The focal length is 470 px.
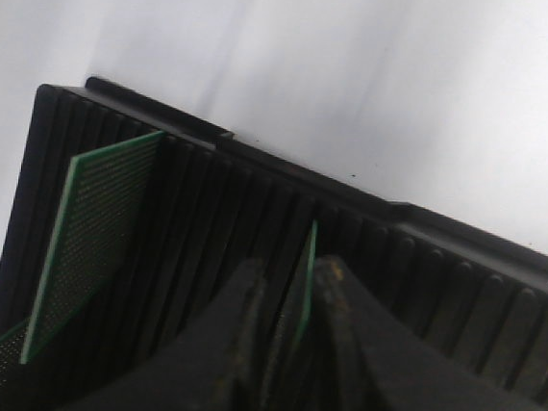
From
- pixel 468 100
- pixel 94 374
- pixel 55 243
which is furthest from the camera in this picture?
pixel 94 374

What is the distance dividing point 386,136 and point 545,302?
86mm

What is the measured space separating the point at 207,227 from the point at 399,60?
10.5 centimetres

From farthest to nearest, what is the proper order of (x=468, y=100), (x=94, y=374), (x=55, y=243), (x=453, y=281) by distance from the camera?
(x=94, y=374), (x=468, y=100), (x=453, y=281), (x=55, y=243)

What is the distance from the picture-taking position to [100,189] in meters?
0.147

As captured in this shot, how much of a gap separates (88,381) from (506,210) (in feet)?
0.615

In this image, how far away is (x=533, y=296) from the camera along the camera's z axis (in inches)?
5.56

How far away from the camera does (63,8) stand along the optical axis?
267mm

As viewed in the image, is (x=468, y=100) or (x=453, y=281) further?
(x=468, y=100)

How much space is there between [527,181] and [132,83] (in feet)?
0.628

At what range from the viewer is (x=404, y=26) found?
19.2 cm

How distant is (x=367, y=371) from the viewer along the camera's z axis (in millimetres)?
70

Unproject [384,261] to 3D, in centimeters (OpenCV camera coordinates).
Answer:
(3.7, 1.9, 16.0)

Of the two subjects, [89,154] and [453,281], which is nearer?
[89,154]

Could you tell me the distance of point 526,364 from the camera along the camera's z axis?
143 millimetres

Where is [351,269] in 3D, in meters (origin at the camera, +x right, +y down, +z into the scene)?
(0.027, 0.022, 0.165)

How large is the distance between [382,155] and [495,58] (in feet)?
0.185

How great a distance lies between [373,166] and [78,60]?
17.6 cm

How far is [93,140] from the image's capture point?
21.0 centimetres

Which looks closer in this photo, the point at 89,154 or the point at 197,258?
the point at 89,154

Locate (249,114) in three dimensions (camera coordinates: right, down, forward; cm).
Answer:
(-1.2, -4.3, 22.0)

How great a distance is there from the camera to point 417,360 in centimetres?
7.5

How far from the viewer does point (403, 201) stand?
19.1 centimetres
